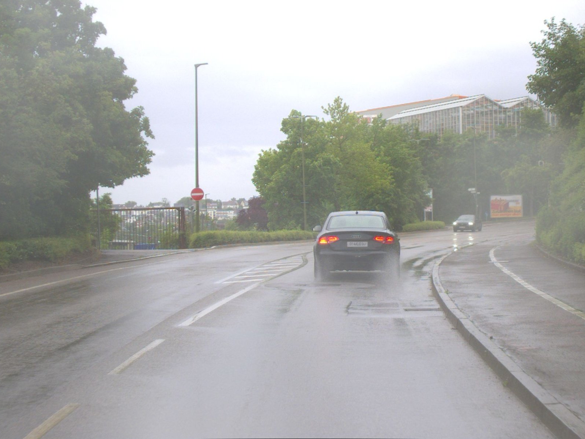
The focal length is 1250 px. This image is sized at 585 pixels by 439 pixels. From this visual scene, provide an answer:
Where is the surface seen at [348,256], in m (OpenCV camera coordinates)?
(1.09, 0.73, 24.38)

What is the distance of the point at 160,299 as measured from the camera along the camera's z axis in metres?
19.7

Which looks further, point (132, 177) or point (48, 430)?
point (132, 177)

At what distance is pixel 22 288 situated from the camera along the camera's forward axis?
2228cm

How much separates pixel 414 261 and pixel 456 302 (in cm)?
735

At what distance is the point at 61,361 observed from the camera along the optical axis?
1164 centimetres

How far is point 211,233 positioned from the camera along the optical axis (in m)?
55.6

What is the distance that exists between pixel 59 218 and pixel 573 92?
32.2 m

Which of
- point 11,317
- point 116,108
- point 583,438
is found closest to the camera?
point 583,438

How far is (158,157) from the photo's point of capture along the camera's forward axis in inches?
1489

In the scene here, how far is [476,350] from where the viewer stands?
12.8m

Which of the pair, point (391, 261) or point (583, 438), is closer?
point (583, 438)

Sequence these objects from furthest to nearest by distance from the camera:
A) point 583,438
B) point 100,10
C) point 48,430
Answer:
1. point 100,10
2. point 48,430
3. point 583,438

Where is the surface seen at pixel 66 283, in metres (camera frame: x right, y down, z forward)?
(-4.32, 1.22, 23.95)

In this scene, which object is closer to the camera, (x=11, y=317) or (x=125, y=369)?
(x=125, y=369)

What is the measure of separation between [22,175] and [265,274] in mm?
5697

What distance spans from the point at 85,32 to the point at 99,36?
19.2 inches

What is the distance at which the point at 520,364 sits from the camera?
34.5 ft

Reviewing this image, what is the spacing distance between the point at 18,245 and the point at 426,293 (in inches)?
377

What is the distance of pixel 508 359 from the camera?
11.2 meters

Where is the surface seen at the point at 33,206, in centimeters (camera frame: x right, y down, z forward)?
(-678, -34, 3281)

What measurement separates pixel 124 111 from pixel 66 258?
6324mm

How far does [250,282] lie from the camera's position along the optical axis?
24429 mm
